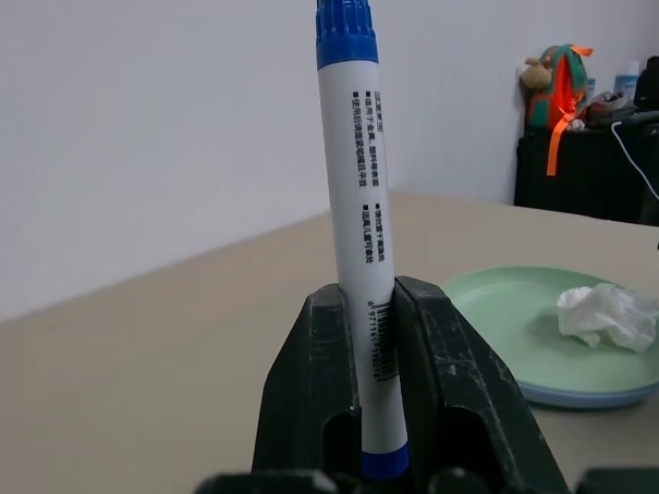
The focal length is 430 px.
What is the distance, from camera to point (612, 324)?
0.33 metres

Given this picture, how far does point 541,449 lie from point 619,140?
1.16m

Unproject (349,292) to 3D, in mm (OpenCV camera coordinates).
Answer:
(4, 10, 93)

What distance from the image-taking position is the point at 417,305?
0.268ft

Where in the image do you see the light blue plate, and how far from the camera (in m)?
(587, 394), 0.284 m

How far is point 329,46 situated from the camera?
8.7cm

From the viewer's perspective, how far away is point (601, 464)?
255 mm

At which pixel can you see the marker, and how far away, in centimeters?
[357,223], 9.0 centimeters

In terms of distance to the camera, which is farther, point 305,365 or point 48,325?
point 48,325

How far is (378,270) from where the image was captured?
3.61 inches

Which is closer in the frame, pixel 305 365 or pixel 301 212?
pixel 305 365

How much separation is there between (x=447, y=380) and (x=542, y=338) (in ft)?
1.17

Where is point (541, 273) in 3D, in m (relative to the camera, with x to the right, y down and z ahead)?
(0.227, 0.029, 0.459)

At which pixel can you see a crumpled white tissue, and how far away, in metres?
(607, 315), 0.331 metres

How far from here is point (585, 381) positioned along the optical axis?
0.31 m

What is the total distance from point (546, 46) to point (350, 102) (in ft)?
4.12

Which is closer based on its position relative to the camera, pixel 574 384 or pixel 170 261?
pixel 574 384

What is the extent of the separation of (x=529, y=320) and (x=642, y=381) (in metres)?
0.11

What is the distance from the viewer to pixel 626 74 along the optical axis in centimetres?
115.8

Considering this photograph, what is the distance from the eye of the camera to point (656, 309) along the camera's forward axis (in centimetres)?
32.6
